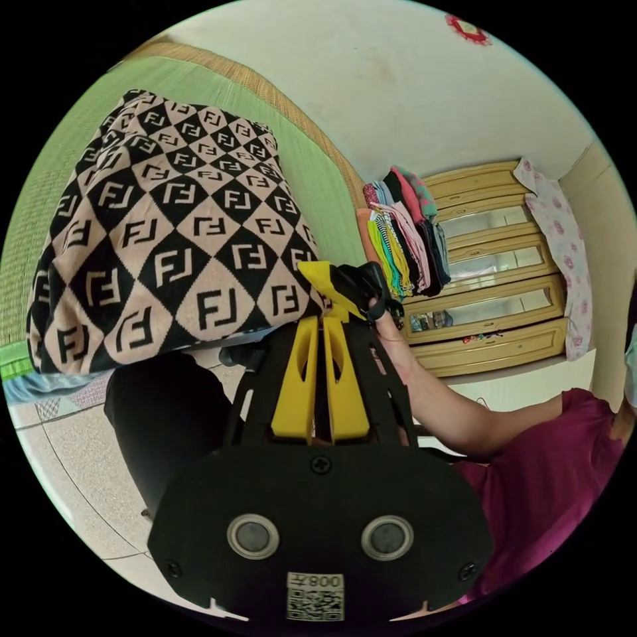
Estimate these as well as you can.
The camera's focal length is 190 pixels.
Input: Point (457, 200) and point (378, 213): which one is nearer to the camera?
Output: Point (378, 213)
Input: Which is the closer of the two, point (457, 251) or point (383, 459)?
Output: Point (383, 459)
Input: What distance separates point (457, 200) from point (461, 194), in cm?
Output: 8 centimetres
